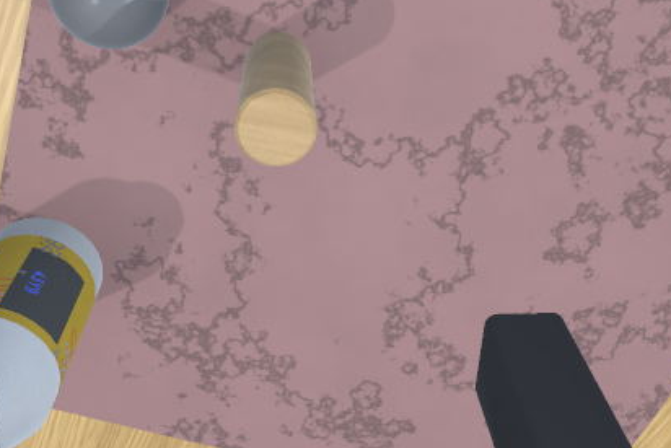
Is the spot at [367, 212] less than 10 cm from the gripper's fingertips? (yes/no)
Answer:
No
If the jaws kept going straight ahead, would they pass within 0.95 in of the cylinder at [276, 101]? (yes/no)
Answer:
Yes
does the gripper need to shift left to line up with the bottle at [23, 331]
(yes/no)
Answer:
Yes
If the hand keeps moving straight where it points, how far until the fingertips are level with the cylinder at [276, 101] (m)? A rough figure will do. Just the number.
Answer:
0.10
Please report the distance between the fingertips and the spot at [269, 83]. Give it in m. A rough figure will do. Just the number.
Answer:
0.11
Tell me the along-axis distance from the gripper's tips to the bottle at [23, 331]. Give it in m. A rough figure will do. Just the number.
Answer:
0.10
